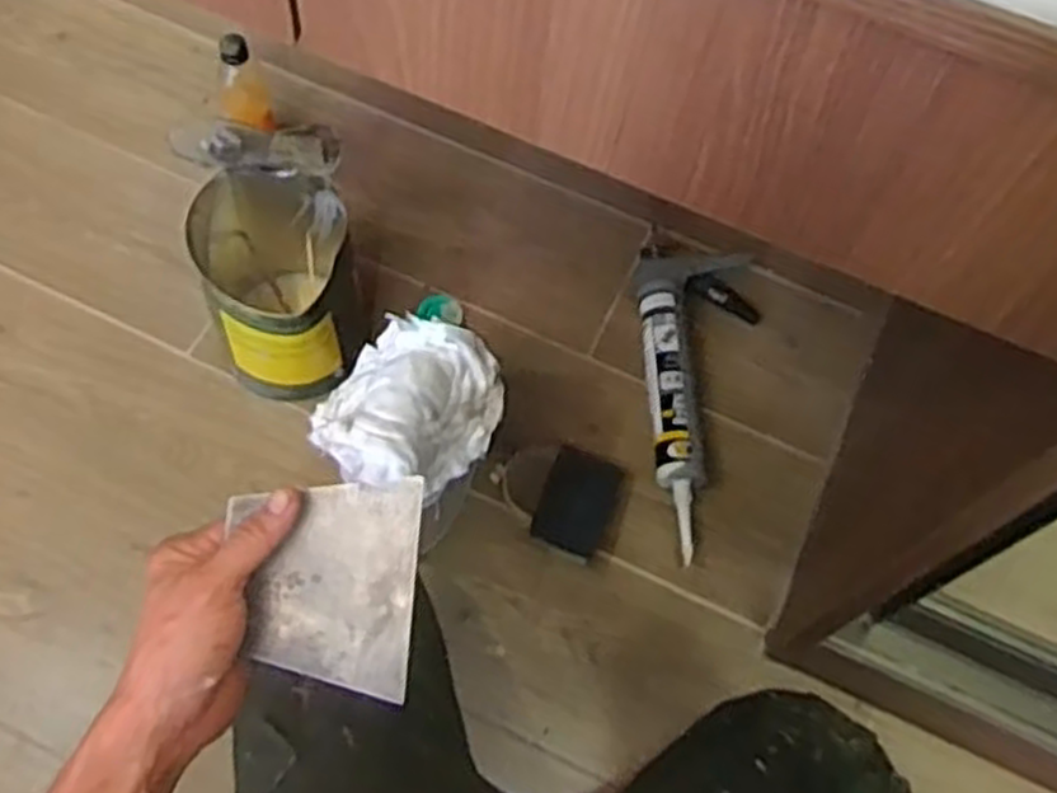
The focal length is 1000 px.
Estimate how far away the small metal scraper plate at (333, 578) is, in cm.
49.0
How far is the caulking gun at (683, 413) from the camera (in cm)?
109.5
